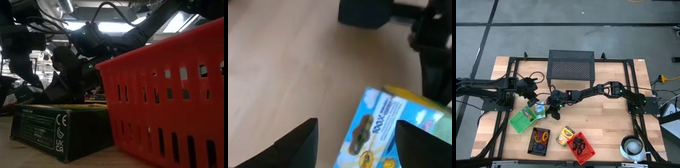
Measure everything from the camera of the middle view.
Pointing the TCP at the blue-faced crayon box at 380,137 means moving it in the image down.
In the photo, the blue-faced crayon box at 380,137 is found to the right of the gripper.
The depth at the blue-faced crayon box at 380,137 is 16 centimetres.
